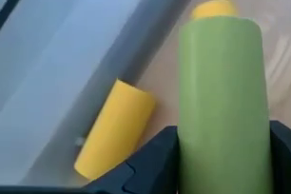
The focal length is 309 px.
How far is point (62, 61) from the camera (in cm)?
20.4
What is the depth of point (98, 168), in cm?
18.1
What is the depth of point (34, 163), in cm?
19.9
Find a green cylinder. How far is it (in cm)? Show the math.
Pixel: (223, 129)
Opposite edges: (179, 121), (268, 120)
Size in the image = sqrt((268 - 179)**2 + (121 - 120)**2) = 89 px
Actual size ~ 2.6 cm
Distance = focal length * actual size / size in the image = 309 * 2.6 / 89 = 9.0 cm
